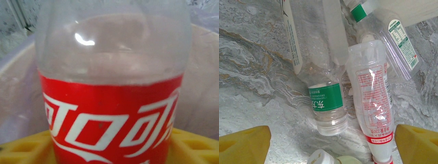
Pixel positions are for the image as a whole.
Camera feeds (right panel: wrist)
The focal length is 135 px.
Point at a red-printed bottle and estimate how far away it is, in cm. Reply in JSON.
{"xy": [373, 99], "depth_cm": 17.2}
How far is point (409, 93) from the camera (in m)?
0.29
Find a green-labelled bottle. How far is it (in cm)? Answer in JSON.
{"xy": [326, 104], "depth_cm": 14.8}
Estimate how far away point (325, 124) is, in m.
0.15
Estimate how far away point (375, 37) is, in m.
0.19
